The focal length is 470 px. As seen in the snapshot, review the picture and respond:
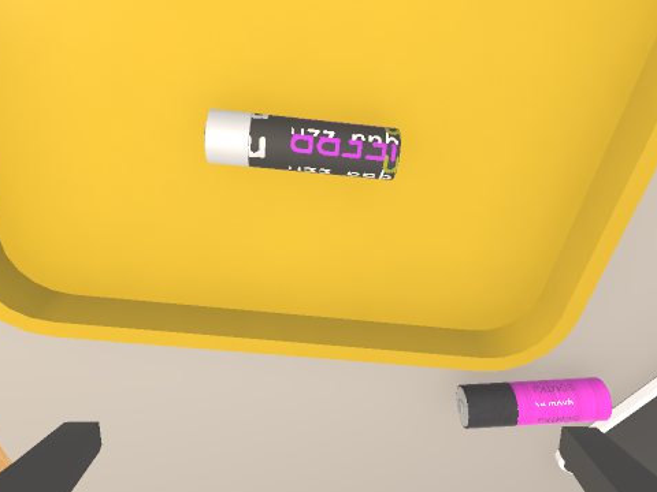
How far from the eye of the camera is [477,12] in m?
0.151

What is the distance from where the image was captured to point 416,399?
0.810 ft

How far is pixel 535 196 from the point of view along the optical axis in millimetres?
185

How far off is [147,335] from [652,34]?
21.6 centimetres

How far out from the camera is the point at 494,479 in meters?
0.284

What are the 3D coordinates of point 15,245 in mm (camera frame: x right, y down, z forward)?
(-127, 0, 189)

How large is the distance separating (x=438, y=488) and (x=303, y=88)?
0.252 m

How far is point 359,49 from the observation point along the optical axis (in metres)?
0.155

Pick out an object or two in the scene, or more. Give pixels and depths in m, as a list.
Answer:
- battery [301, 145]: 0.153 m
- tray [314, 19]: 0.150 m

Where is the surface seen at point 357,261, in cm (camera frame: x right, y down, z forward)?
(1.3, 0.7, 19.8)

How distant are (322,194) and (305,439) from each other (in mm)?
150

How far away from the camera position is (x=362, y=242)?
194 mm

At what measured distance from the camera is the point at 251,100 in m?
0.163

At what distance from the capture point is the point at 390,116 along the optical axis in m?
0.167
